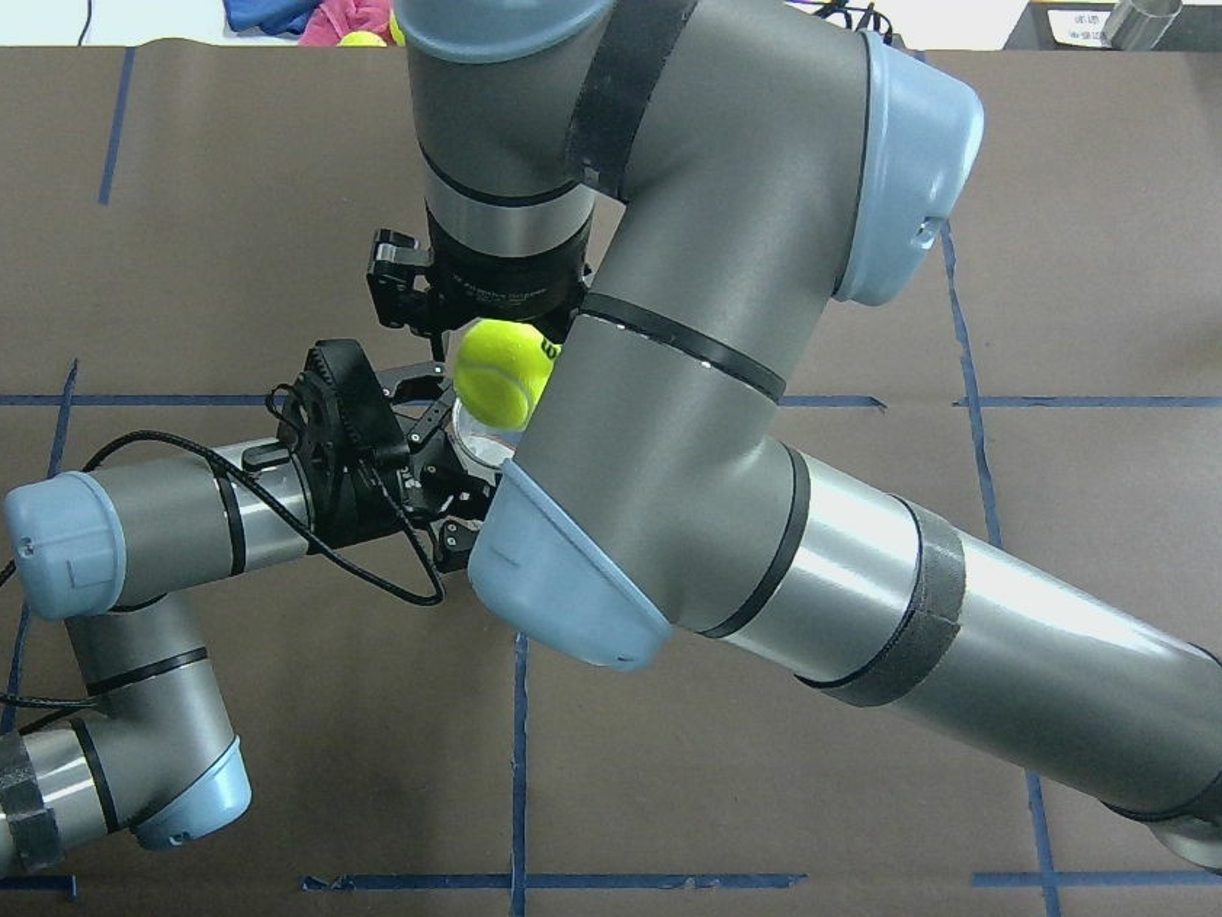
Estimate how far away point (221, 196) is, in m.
0.975
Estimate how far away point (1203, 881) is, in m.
0.762
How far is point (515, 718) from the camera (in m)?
0.796
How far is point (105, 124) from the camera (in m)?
0.997
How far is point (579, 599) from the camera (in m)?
0.323
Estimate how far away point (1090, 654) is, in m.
0.375
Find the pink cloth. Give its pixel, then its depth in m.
(336, 19), 1.159 m
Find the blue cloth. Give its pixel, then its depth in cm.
(288, 18), 117.2 cm
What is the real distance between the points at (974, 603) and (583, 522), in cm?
14.7
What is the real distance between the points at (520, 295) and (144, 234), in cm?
63.6
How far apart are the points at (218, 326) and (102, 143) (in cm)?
23.8
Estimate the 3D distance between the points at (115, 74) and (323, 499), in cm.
69.5
